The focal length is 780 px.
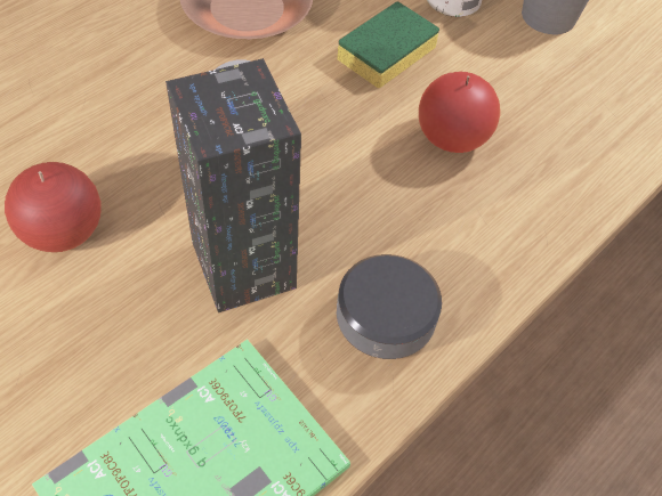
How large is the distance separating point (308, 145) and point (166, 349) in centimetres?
25.2

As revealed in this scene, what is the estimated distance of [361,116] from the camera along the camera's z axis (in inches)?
31.23

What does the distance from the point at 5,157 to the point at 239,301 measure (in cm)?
27.7

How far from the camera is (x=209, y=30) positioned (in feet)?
2.698

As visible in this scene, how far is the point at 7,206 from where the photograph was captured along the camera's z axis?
0.642 metres

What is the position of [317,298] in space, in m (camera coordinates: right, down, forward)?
(-0.011, 0.043, 0.671)

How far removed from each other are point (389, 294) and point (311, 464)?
14.9 centimetres

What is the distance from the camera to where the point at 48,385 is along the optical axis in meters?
0.614

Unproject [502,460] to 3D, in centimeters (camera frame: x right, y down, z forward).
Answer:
(30.5, 37.7, 139.1)

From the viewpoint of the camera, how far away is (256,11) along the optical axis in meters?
0.868

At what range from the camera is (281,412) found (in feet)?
1.970

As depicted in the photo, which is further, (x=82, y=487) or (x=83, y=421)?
(x=83, y=421)

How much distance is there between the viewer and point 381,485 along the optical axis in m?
1.354

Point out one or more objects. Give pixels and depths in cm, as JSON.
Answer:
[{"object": "box", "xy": [239, 180], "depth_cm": 52.7}, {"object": "plate", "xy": [245, 6], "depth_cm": 87.3}, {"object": "can", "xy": [388, 306], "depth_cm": 63.0}, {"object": "sponge", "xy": [387, 43], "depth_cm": 81.6}]

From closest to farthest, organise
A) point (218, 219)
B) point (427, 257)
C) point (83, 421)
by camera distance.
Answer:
1. point (218, 219)
2. point (83, 421)
3. point (427, 257)

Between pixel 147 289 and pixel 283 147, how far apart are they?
0.220m

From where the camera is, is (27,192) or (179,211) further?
(179,211)

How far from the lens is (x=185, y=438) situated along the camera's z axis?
58.5 cm
